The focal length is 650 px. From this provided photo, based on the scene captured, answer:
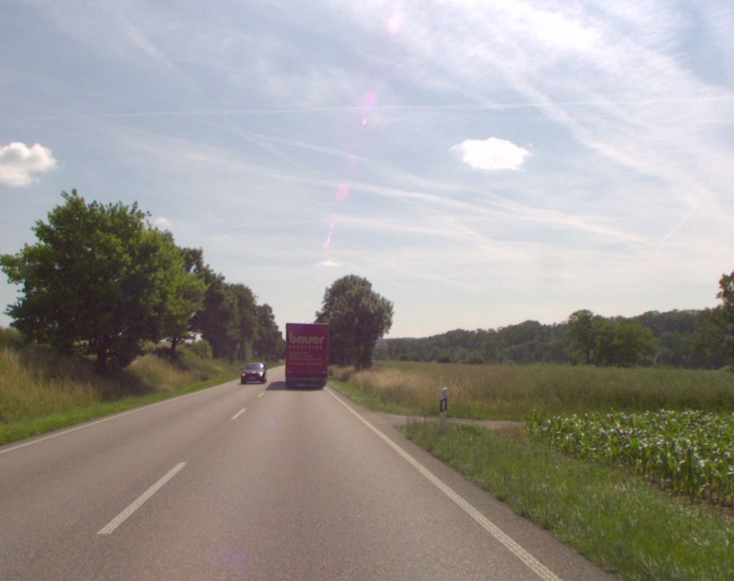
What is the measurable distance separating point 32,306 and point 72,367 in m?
3.14

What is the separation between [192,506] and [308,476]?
2.23 metres

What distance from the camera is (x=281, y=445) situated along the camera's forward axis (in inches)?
456

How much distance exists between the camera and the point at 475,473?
8490 mm

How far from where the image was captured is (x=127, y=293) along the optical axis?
89.2 ft

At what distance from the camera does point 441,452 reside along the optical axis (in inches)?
411

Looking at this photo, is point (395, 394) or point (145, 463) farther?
point (395, 394)

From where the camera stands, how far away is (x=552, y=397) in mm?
23121

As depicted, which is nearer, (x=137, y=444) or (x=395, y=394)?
(x=137, y=444)

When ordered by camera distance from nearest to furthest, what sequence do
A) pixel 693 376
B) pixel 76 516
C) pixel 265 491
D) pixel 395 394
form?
pixel 76 516, pixel 265 491, pixel 693 376, pixel 395 394

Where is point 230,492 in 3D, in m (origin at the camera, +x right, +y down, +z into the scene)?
(-1.65, 2.36, 7.40)

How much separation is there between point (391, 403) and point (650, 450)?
56.7ft

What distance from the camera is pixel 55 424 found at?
48.2 ft

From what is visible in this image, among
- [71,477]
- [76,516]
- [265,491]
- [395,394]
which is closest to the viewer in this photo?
[76,516]

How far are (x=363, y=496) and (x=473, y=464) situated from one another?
2.26 m

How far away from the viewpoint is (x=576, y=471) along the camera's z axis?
9048 mm

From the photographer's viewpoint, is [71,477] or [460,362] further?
[460,362]

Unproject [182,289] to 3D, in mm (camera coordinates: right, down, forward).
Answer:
(-10108, -79, 34318)

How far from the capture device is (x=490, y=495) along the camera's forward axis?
7.38 m

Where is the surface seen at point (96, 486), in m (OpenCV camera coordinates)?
(-3.42, 2.43, 7.65)

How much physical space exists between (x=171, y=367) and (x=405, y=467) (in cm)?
4117

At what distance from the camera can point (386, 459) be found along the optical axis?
1010cm

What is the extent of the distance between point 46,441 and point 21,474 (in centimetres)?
405
